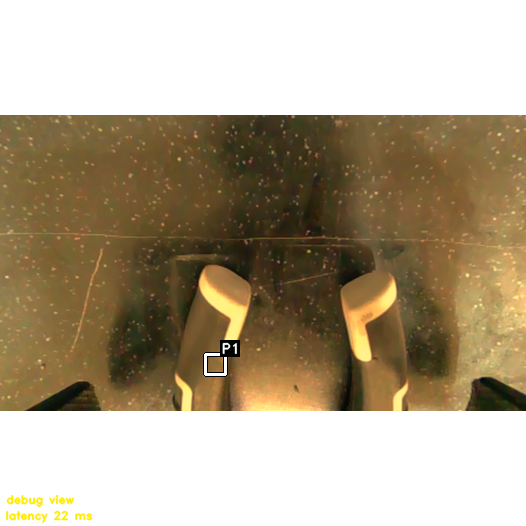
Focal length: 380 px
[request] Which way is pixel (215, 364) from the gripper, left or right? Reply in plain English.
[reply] The lateral correction needed for pixel (215, 364) is to the left.
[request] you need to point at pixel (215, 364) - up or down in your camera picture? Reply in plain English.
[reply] Per the wrist feed, pointing the jaws at pixel (215, 364) needs a move up.
